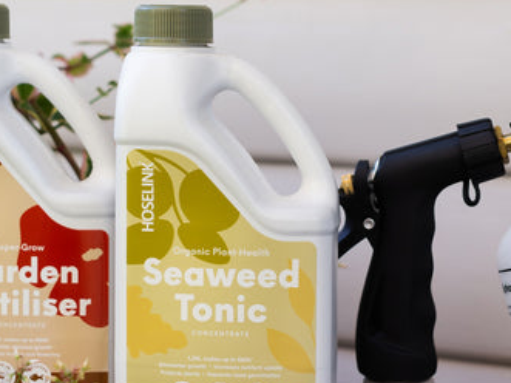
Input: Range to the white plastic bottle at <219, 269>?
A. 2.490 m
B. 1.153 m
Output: B.
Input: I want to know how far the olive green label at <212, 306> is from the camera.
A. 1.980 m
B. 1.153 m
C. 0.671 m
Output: B.
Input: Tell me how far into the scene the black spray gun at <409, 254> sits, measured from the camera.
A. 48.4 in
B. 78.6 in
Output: A.
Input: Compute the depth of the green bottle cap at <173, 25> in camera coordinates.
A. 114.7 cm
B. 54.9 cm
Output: A.
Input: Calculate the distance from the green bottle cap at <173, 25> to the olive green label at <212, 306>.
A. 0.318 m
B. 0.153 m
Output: B.
